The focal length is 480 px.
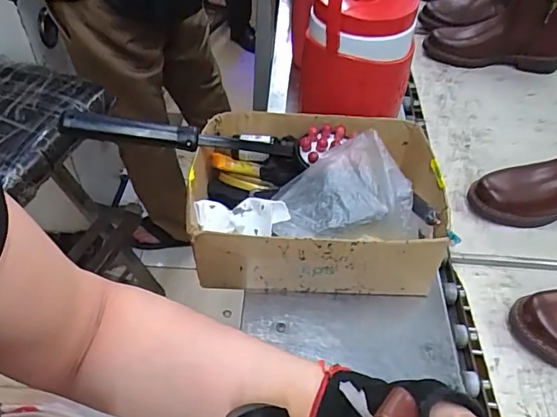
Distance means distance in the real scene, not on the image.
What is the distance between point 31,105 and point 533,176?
796 mm

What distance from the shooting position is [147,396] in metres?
0.30

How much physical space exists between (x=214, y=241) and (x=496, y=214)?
0.41 m

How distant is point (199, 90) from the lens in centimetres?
127.4

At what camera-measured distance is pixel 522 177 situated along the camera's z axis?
66.6 cm

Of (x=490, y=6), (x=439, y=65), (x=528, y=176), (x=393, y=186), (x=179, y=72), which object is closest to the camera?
(x=393, y=186)

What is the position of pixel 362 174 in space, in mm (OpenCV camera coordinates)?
(89, -36, 513)

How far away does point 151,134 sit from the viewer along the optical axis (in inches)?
21.53

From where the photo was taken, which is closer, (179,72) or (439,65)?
(439,65)

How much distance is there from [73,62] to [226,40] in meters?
1.26

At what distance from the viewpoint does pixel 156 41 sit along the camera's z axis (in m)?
1.04

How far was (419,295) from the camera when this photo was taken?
547mm

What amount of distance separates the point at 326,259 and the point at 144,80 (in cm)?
71.5

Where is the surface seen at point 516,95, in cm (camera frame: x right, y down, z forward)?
(43.6, -20.6, 87.8)

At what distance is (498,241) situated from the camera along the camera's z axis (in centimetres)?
64.7

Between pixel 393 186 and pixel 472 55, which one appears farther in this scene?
pixel 472 55

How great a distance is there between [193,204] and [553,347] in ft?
1.36

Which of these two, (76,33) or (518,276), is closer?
(518,276)

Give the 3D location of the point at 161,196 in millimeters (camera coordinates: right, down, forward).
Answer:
(-330, -35, 1355)

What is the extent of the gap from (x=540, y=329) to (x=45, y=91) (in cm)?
83.2

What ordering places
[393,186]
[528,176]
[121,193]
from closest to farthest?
[393,186] < [528,176] < [121,193]

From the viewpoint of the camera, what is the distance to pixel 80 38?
0.94 meters

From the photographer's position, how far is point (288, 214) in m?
0.52
